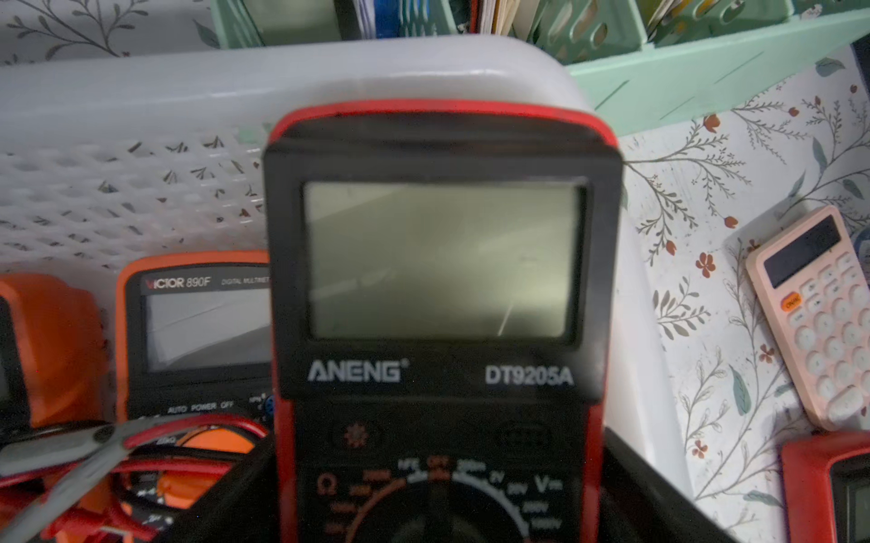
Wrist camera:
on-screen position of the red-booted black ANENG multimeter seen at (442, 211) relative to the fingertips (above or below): above
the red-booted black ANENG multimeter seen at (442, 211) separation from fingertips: 7.1 cm
